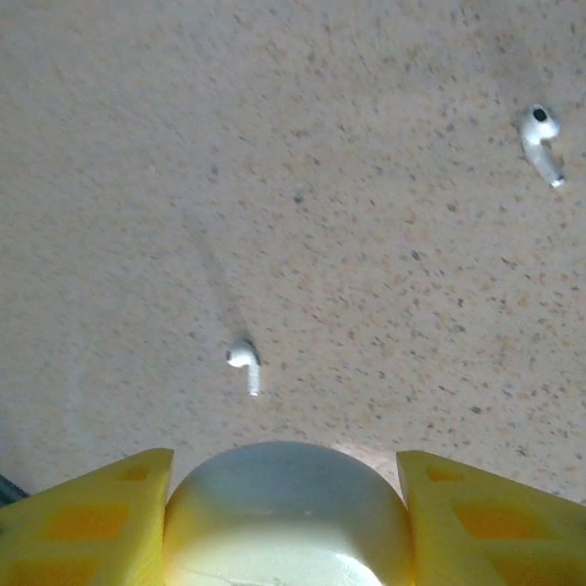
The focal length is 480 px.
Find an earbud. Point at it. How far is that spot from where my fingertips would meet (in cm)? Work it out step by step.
Where the fingertips would meet: pixel (289, 475), depth ≈ 9.3 cm
Earbud: pixel (540, 127), depth ≈ 17.8 cm
Ahead = object depth - fingertip depth = 17.8 - 9.3 = 8.5 cm
Right of the fingertips ≈ 9.5 cm
Down from the fingertips ≈ -9.9 cm
Total distance = √(ahead² + right² + down²) = √(8.5² + 9.5² + (-9.9)²) = 16.1 cm
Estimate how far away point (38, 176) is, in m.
0.41
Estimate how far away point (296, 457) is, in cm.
8.1
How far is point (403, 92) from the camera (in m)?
0.22
